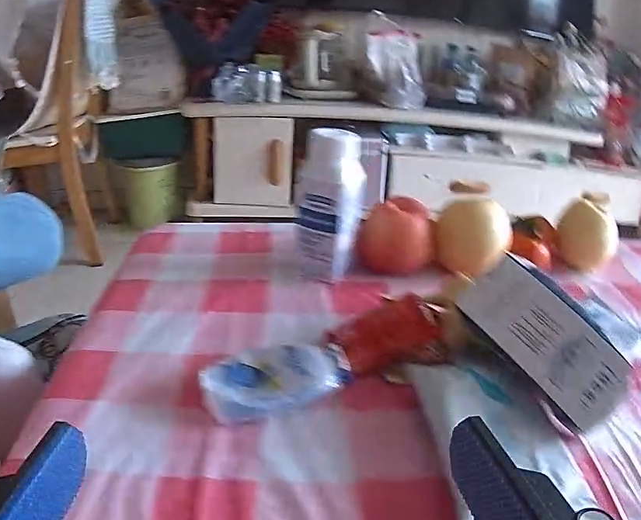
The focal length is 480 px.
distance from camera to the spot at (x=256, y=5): 51.2 in
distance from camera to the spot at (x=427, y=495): 9.3 in
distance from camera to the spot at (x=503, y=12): 59.5 in
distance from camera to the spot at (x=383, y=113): 55.5 in
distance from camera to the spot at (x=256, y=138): 56.0 in
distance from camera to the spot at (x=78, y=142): 48.9 in
